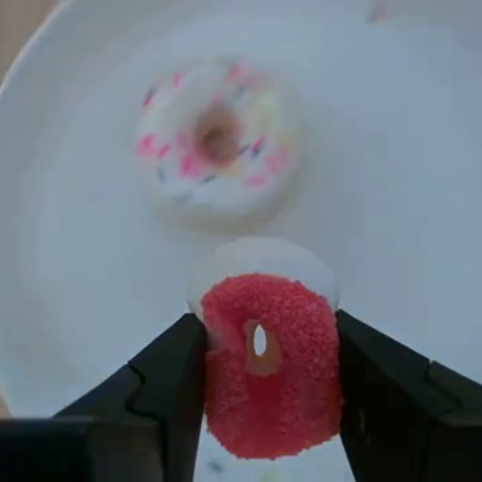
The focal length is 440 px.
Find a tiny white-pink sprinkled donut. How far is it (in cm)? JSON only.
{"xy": [217, 146], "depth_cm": 12.3}
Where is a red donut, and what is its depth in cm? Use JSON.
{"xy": [273, 390], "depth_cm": 8.9}
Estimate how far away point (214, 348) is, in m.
0.092
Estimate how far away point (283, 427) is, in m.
0.090
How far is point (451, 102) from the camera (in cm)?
12.2
